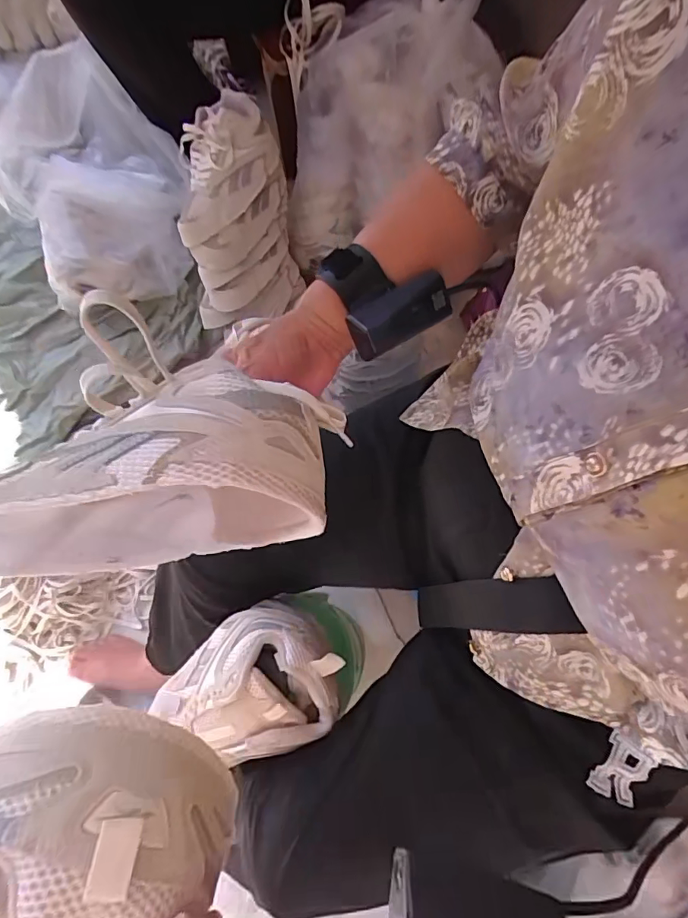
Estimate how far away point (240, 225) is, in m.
0.789
